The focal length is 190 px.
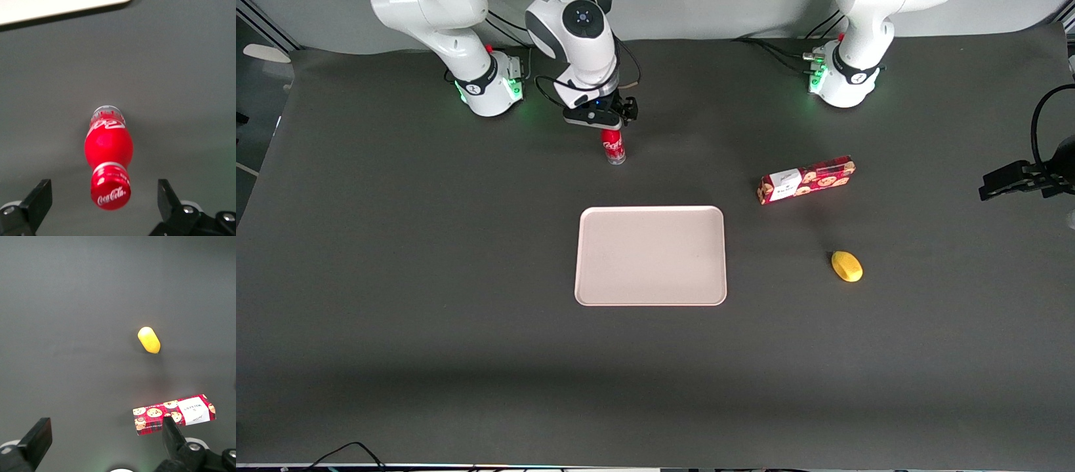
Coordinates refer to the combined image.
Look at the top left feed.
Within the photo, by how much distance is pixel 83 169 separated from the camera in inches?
12.86

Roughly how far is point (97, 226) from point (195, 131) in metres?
0.255

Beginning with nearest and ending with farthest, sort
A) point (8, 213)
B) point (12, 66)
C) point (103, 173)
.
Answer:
point (8, 213) → point (103, 173) → point (12, 66)

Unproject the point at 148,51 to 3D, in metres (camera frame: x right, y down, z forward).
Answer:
(0.046, -0.100, 0.287)

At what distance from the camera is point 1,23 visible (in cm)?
25.4

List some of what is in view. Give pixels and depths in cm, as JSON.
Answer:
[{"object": "bottle", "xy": [109, 155], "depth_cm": 17.5}, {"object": "pale tray", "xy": [28, 12], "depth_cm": 25.4}]

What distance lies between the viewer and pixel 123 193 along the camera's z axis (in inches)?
5.85

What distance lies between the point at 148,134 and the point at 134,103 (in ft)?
0.190

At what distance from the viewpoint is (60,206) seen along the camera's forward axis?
1.115 ft

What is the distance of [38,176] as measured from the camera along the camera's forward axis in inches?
12.66

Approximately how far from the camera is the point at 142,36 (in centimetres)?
28.1

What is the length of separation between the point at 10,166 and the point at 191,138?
12.33 inches

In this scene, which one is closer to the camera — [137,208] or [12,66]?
[12,66]

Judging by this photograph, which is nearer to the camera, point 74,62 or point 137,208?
point 74,62

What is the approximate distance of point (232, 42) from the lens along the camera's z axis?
0.295 meters

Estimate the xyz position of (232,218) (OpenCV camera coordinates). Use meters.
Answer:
(0.053, 0.046, 0.087)

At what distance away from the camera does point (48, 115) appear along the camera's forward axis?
11.73 inches

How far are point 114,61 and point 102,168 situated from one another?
0.596ft
